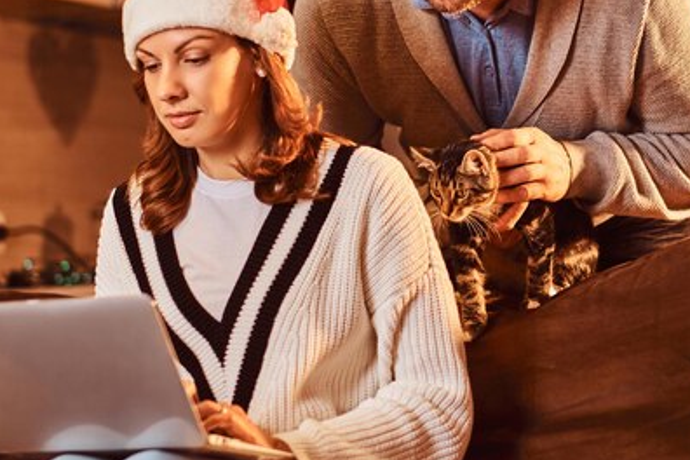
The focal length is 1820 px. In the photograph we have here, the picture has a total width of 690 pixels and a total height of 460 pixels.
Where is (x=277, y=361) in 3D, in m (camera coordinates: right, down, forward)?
(-0.07, 0.14, 1.96)

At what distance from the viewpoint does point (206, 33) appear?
2.01 m

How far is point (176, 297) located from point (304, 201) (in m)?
0.18

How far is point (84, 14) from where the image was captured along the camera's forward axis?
13.2 feet

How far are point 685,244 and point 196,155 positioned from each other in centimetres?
57

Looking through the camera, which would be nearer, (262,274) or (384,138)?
(262,274)

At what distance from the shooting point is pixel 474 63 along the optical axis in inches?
94.7

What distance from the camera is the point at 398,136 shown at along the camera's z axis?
8.63 ft

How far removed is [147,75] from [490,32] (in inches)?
21.5

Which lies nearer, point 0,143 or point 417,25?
point 417,25

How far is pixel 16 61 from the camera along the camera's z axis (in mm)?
4037

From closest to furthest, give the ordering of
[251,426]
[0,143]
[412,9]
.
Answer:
[251,426] → [412,9] → [0,143]

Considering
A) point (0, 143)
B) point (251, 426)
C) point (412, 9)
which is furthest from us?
point (0, 143)

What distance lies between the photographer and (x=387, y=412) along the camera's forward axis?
74.4 inches

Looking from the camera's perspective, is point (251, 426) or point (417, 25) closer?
point (251, 426)

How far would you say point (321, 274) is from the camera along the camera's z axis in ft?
6.51

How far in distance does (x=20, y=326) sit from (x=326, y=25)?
909 mm

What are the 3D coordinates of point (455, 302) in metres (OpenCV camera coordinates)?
(0.12, 0.08, 2.04)

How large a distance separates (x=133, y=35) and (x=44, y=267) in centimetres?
198

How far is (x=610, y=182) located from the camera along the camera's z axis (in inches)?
87.7

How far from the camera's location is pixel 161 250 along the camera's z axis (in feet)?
6.80

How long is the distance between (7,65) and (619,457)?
2.35 metres

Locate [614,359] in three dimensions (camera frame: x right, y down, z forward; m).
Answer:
(0.30, 0.15, 2.03)
